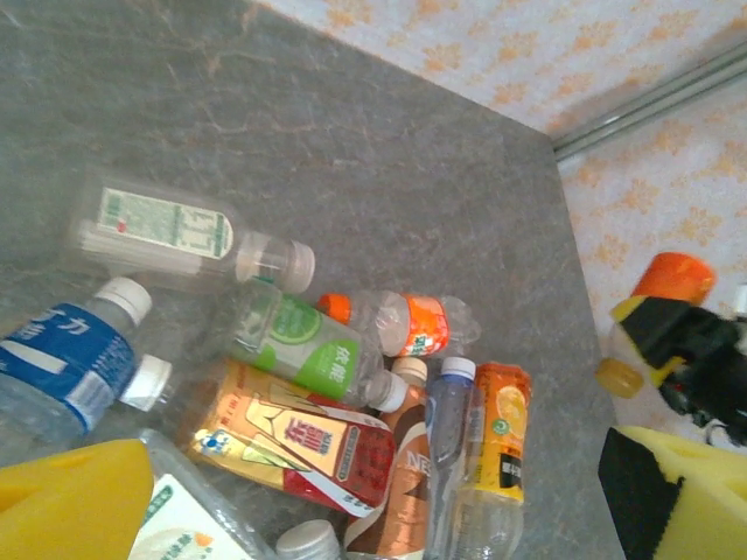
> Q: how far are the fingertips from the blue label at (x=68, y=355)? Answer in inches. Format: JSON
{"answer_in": 7.9}
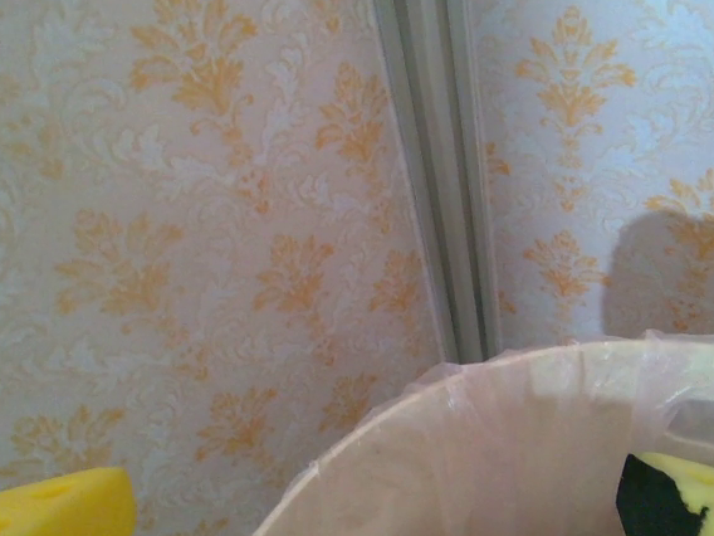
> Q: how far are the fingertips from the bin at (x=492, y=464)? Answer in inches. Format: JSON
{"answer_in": 4.3}
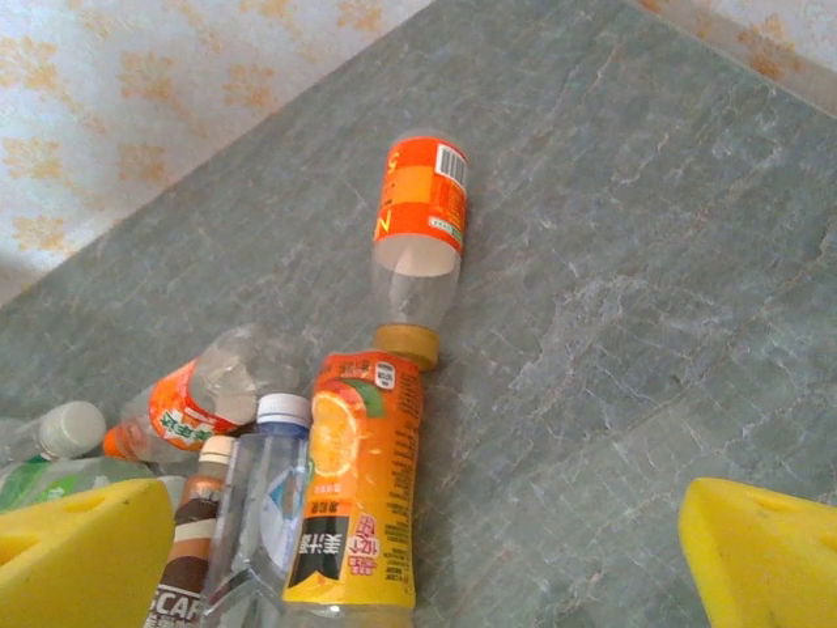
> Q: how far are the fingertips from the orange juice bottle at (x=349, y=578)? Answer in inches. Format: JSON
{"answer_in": 6.3}
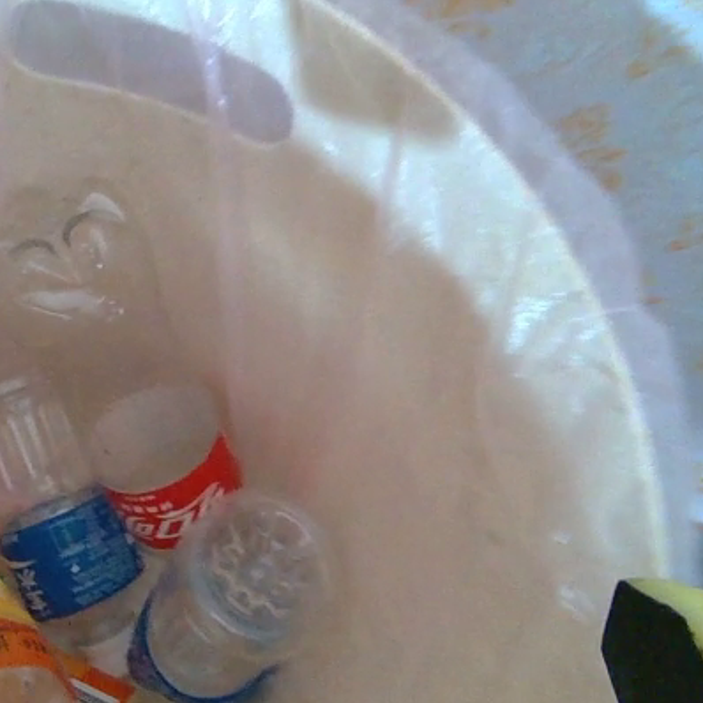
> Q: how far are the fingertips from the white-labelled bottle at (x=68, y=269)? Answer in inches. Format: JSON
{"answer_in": 7.1}
